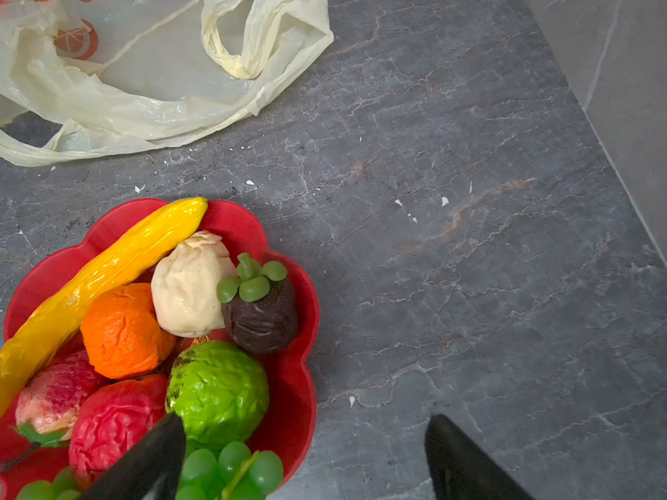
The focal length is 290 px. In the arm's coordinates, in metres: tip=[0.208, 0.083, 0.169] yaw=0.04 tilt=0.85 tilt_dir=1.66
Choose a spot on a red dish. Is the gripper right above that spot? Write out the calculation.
Red dish: at (291, 406)
Where the gripper would land: (312, 405)
Error right in the image ≈ -0.016 m
Error up in the image ≈ 0.000 m
Image right, in the arm's axes = (cos(yaw), sin(yaw)) = (cos(0.04), sin(0.04)) = (0.999, 0.040)
Image up, in the arm's axes = (-sin(yaw), cos(yaw)) = (-0.040, 0.999)
Move = error right × image right + error up × image up = -0.016 × (0.999, 0.040) + 0.000 × (-0.040, 0.999) = (-0.016, -0.001) m
New position = tip + move = (0.208, 0.083) + (-0.016, -0.001) = (0.192, 0.082) m
Distance to move = √((-0.016)² + (-0.001)²) = 0.016 m
Lined up (within 0.02 m)? 0.016 < 0.02, so yes
